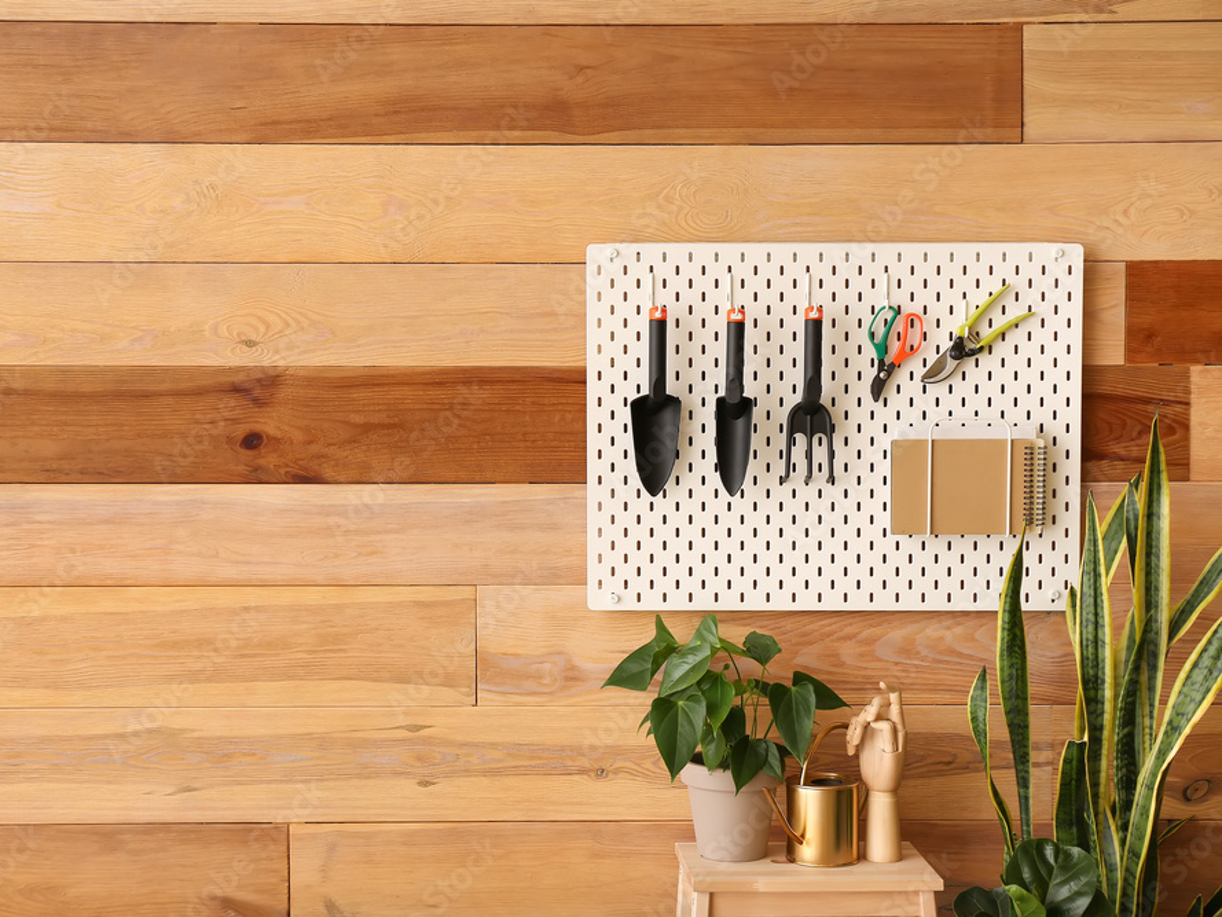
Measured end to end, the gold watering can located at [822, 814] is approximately 0.2 m.
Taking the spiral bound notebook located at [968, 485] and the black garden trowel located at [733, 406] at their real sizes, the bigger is the black garden trowel.
